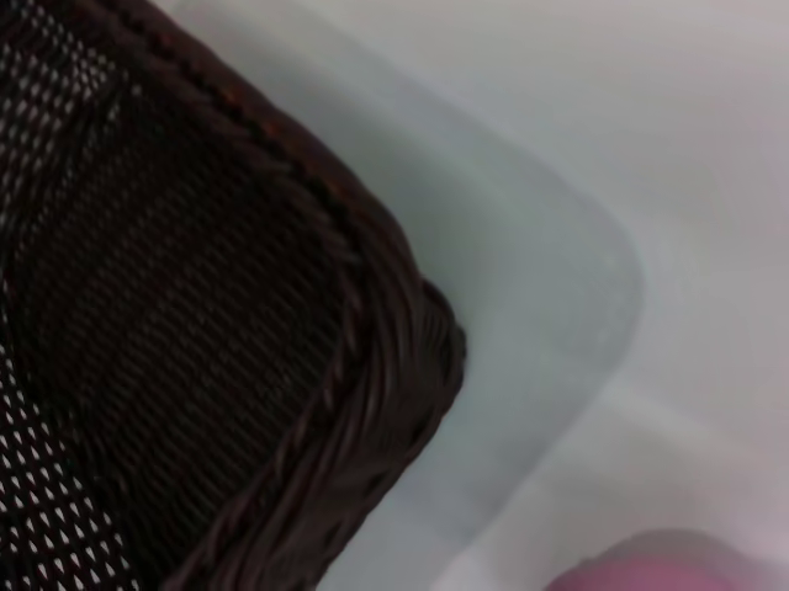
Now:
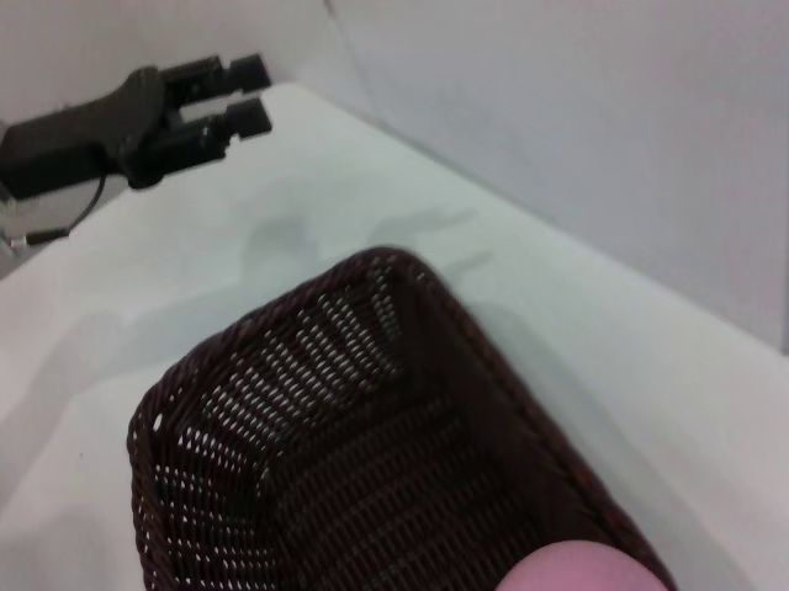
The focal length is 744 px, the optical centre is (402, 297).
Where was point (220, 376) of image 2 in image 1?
out of view
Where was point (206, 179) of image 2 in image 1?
out of view
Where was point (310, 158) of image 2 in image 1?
out of view
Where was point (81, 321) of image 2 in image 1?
out of view
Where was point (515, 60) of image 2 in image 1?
out of view
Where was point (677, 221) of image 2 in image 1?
out of view
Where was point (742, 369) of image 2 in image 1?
out of view
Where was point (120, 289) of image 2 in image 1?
out of view
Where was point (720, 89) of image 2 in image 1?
out of view
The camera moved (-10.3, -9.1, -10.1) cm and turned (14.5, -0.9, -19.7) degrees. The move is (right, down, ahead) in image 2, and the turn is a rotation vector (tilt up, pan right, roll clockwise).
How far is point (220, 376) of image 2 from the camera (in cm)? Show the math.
Match in image 1: out of view, so can't triangulate
Depth ≈ 49.3 cm
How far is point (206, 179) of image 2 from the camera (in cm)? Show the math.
Match in image 1: out of view, so can't triangulate
Depth ≈ 82.4 cm
